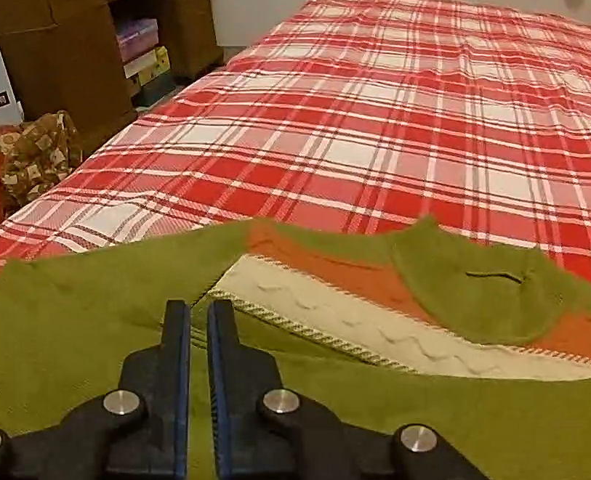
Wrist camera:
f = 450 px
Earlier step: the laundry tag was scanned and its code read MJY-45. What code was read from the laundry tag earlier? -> The laundry tag's code was MJY-45.
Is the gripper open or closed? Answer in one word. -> Closed
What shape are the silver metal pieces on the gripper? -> Round, like discs
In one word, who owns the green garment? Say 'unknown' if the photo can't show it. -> Unknown
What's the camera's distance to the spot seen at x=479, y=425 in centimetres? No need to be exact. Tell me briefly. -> 22 cm.
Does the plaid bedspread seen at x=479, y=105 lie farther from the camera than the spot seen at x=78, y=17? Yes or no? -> no
